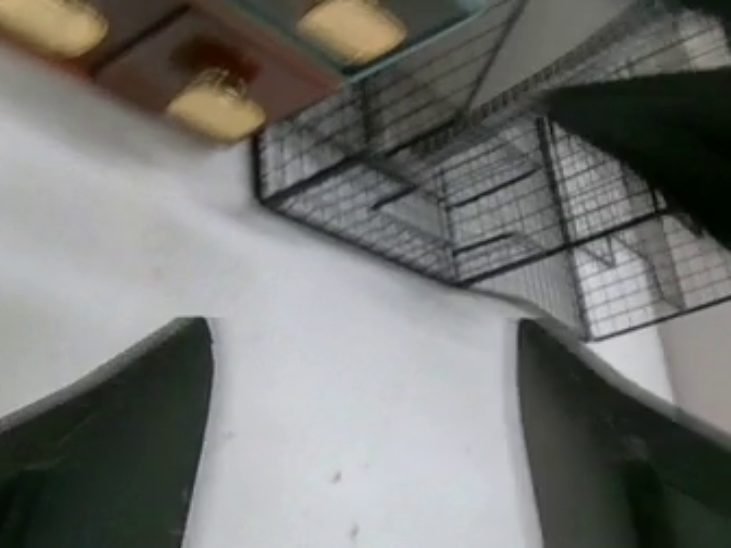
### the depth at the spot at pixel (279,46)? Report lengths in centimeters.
33.6 cm.

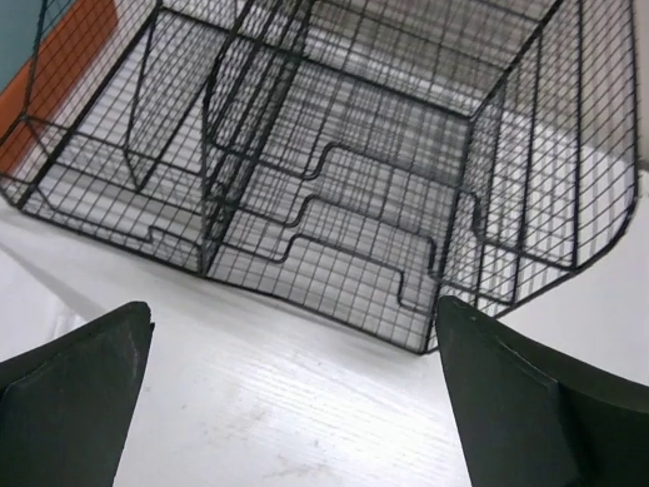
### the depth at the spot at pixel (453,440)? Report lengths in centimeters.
42.8 cm.

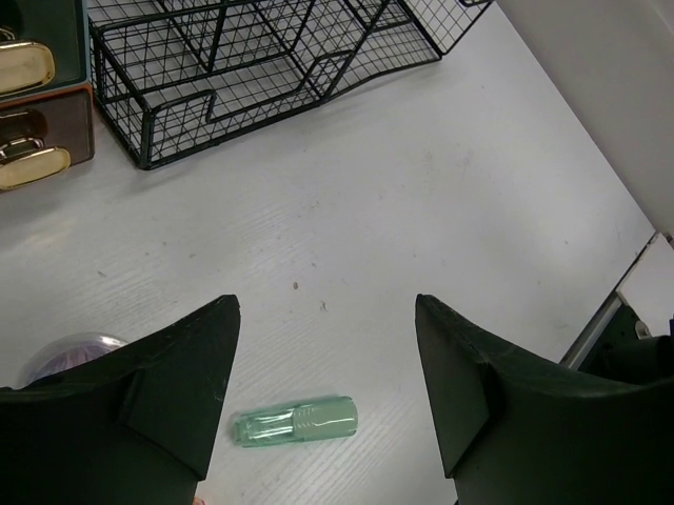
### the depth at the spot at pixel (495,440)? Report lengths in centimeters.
7.2 cm.

